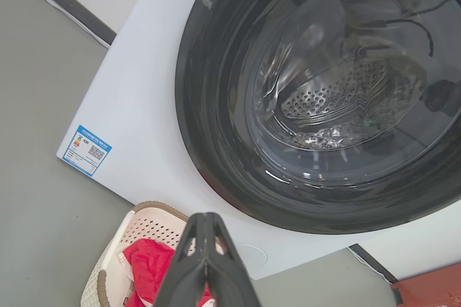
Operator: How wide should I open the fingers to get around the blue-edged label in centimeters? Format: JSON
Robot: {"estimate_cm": 6.9}
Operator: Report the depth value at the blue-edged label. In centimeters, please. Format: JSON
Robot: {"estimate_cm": 52.3}
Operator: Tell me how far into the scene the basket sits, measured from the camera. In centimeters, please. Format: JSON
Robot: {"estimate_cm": 53.3}
